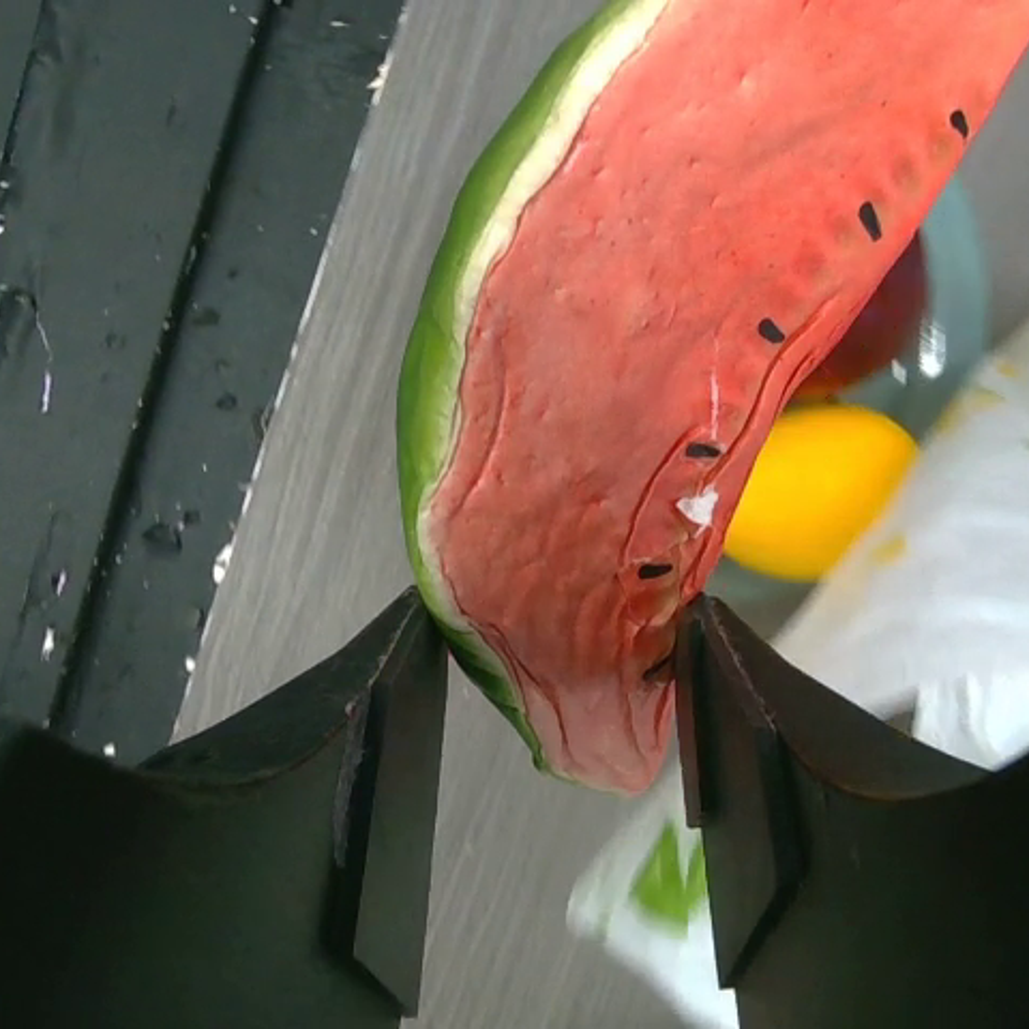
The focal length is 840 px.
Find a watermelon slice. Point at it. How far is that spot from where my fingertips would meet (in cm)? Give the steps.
Where the fingertips would meet: pixel (572, 615), depth ≈ 14.9 cm
Watermelon slice: pixel (629, 386), depth ≈ 11.5 cm
Ahead = object depth − fingertip depth = 11.5 − 14.9 = -3.4 cm
Right of the fingertips ≈ 0.8 cm
Down from the fingertips ≈ -3.5 cm
Total distance = √(ahead² + right² + down²) = √((-3.4)² + 0.8² + (-3.5)²) = 4.9 cm
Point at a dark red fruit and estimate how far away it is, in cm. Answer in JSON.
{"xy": [890, 322], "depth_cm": 28.4}
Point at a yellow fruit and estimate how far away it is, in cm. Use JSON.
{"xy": [817, 489], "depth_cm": 29.8}
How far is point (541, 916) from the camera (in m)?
0.391
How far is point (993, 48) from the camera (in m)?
0.109
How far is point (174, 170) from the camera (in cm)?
28.4
